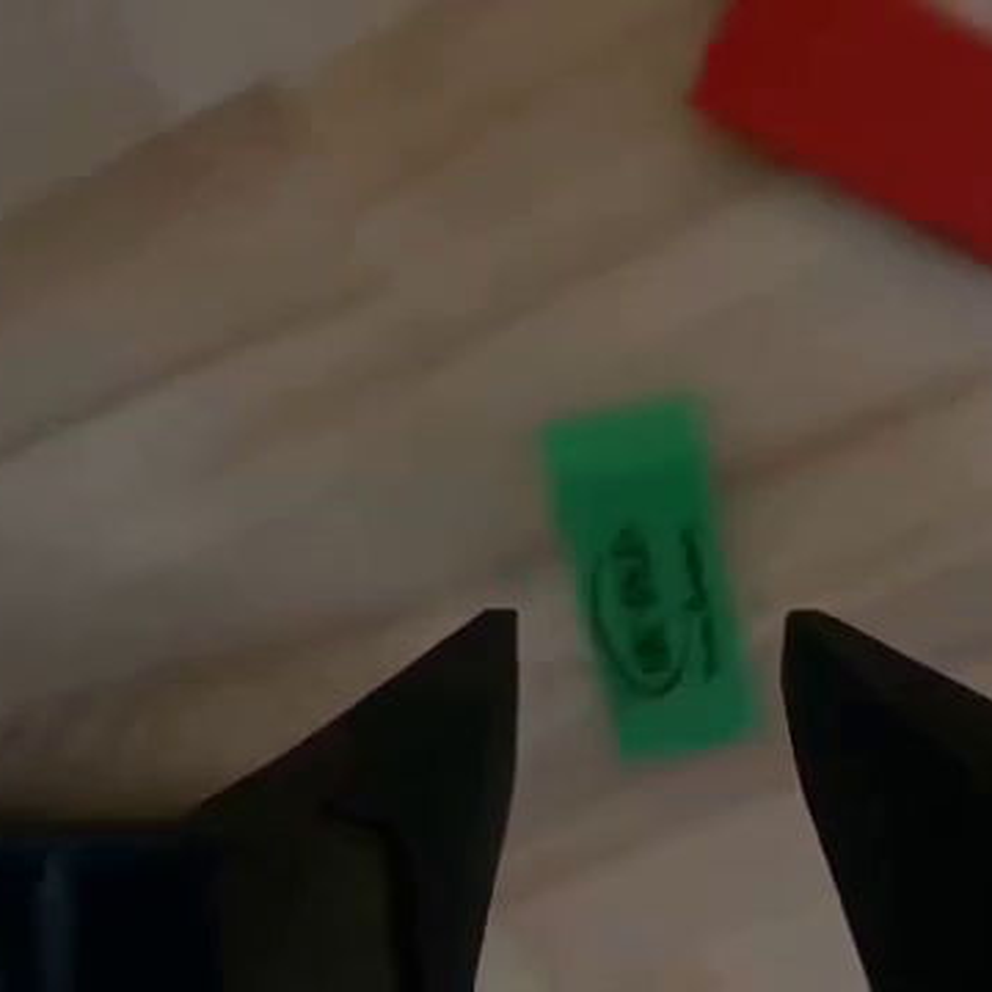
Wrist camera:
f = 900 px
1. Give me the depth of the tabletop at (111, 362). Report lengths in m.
Close to 0.112 m.
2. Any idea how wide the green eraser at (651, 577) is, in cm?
The green eraser at (651, 577): about 2.1 cm.
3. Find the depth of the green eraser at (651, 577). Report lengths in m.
Depth: 0.121 m.
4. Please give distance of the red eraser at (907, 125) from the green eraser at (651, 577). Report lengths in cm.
Close to 6.3 cm.
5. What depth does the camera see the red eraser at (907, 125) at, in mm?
101 mm or so.
